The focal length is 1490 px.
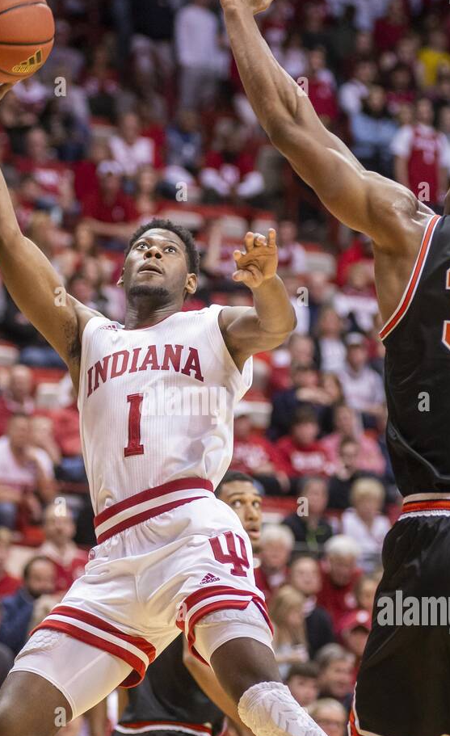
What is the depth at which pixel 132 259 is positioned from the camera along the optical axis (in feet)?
19.2

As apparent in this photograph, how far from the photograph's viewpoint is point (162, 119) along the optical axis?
17.9 metres

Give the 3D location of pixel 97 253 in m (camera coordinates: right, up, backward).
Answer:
(-1.24, 1.12, -14.52)

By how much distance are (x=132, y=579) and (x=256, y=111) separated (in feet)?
5.52

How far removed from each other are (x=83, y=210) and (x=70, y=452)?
422cm

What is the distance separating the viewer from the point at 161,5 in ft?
60.8

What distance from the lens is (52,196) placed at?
51.4 ft

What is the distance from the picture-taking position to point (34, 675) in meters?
4.92

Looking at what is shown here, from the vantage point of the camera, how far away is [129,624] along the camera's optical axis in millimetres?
5123

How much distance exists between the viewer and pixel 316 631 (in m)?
10.1

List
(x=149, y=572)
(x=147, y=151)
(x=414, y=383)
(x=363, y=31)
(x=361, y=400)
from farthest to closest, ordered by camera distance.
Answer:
(x=363, y=31) > (x=147, y=151) > (x=361, y=400) > (x=149, y=572) > (x=414, y=383)

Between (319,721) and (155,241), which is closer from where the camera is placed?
(155,241)

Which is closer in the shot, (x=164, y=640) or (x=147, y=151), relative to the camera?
(x=164, y=640)

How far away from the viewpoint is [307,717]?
4.73 meters

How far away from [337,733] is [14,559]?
10.9 ft

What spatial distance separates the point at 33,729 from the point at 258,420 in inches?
365

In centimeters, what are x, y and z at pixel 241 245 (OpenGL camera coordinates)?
(19, 137, -1669)

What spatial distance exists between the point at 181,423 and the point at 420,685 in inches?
67.0

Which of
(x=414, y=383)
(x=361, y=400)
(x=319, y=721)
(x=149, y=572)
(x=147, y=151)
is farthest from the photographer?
(x=147, y=151)

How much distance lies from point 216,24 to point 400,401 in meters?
15.4

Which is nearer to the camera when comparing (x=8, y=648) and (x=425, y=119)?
(x=8, y=648)

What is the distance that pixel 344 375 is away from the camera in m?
14.2

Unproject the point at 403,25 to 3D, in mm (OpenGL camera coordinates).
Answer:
(2399, 4603, -20325)
